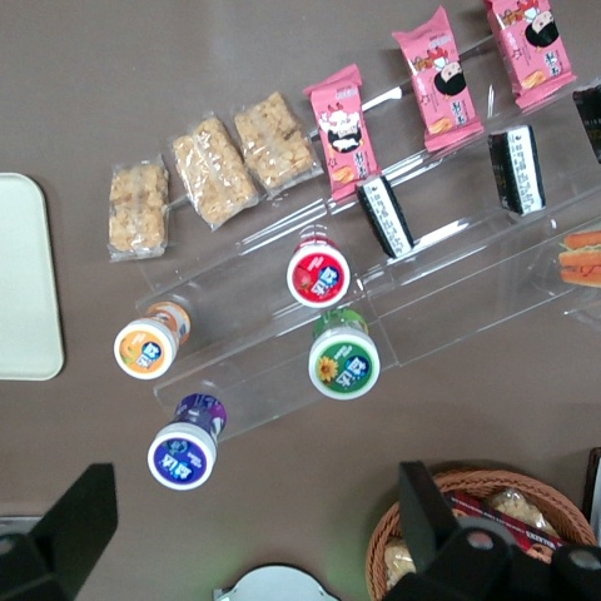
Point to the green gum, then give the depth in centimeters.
x=343, y=361, 37.0 cm

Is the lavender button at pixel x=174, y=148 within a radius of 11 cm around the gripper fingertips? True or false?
There isn't a lavender button in this view.

